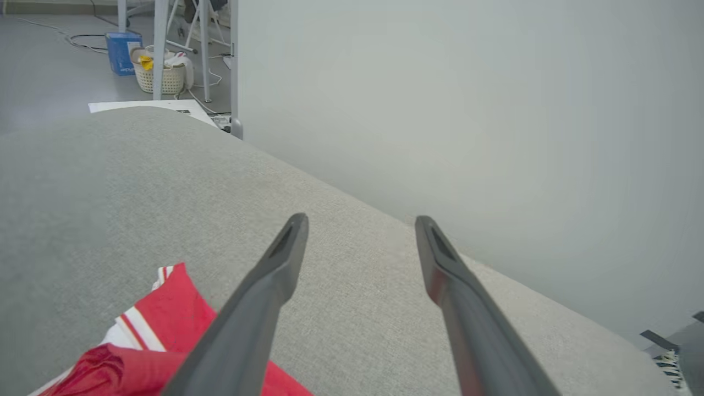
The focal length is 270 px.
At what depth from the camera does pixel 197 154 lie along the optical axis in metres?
0.426

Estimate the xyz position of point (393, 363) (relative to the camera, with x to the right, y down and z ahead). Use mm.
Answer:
(40, 156, 250)

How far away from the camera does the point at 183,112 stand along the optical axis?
34.59 inches

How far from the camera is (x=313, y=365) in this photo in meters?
0.232

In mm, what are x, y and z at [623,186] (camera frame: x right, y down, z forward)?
(421, -15, 401)

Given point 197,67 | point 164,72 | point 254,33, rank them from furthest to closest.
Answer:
point 197,67 → point 164,72 → point 254,33

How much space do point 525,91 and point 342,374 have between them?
463 mm

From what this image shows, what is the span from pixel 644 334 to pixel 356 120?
2.280ft

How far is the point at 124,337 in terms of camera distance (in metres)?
0.202

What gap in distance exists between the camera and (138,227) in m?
0.295

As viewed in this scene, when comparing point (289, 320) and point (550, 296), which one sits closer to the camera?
point (289, 320)

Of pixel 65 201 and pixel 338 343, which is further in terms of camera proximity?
pixel 65 201

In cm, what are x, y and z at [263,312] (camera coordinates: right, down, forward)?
(-2.2, 3.0, 6.9)

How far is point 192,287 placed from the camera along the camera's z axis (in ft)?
0.816

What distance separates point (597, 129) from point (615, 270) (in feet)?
0.846

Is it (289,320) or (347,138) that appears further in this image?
(347,138)

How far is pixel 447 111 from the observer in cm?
48.7

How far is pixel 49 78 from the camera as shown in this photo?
1.164 m

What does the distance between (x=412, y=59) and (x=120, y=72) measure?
1585 millimetres

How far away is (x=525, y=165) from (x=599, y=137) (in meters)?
0.105

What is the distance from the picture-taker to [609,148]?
39.1 centimetres

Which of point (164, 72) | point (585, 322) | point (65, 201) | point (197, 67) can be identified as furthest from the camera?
point (197, 67)

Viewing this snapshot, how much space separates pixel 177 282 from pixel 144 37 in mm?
2276
